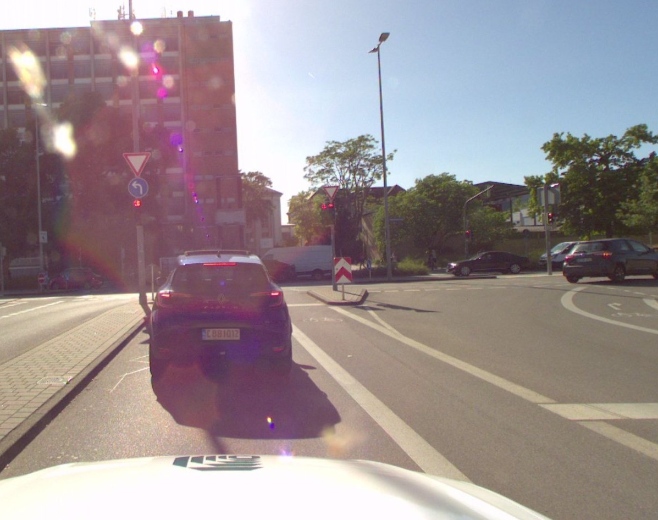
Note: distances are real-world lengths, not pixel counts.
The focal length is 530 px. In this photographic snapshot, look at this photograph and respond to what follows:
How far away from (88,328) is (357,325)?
5480 mm

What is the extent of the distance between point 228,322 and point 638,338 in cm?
735

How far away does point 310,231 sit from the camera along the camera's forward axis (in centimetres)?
8092

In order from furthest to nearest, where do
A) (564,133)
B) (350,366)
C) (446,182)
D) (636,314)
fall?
(564,133) > (446,182) > (636,314) > (350,366)

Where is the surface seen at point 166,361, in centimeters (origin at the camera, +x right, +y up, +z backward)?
(-202, -123, -629)

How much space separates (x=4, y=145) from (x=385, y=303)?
153 feet

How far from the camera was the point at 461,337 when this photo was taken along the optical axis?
33.7ft

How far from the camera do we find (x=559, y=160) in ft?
194

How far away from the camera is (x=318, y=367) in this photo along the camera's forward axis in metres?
7.20

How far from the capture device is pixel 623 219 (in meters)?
50.1

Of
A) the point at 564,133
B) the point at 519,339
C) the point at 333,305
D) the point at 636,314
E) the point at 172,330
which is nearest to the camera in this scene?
the point at 172,330

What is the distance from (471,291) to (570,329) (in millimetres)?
7871

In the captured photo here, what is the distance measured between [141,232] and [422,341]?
156 feet

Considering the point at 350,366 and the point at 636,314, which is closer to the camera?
the point at 350,366

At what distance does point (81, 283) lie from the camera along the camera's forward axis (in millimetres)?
35897

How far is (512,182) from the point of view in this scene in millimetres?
80017

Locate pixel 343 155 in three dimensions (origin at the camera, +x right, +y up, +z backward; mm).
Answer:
(1015, 13114, -69506)

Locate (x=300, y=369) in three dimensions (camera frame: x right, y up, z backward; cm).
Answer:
(-40, -130, -656)

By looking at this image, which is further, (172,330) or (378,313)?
(378,313)

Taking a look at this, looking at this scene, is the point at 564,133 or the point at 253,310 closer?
the point at 253,310

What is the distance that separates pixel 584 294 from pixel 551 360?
10.1 metres

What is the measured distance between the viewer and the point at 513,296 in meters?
17.8

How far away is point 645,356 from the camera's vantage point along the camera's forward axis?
870 centimetres
